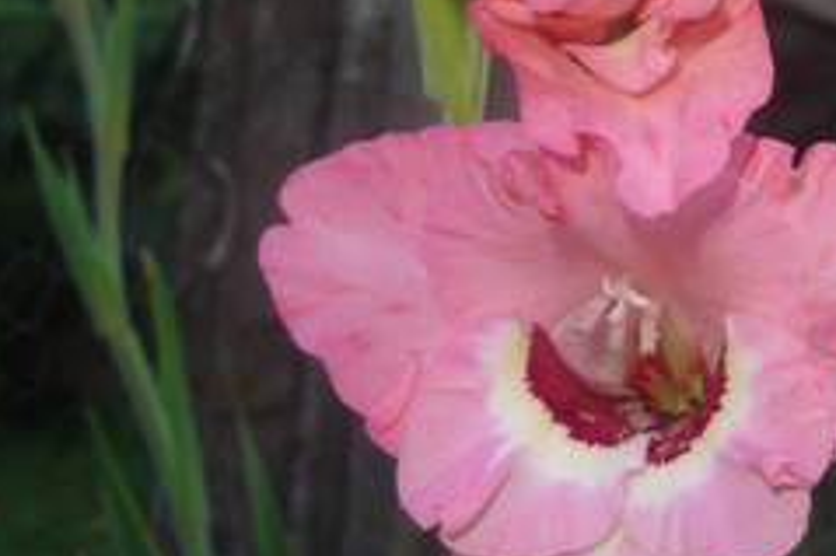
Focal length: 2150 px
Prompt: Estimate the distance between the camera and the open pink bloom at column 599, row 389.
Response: 13.4in.

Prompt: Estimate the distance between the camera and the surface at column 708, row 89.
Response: 12.1in.

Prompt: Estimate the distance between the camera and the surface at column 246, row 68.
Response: 22.3in.

